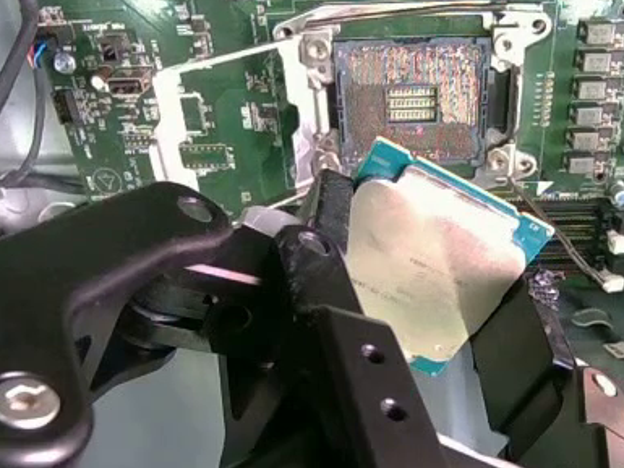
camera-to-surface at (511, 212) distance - 135 mm
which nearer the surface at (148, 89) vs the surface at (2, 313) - The surface at (2, 313)
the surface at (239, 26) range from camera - 252 mm
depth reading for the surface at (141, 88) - 265 mm
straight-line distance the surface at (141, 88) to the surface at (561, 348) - 200 mm
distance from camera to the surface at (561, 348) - 121 mm
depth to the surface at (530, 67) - 244 mm
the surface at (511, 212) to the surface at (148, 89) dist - 179 mm
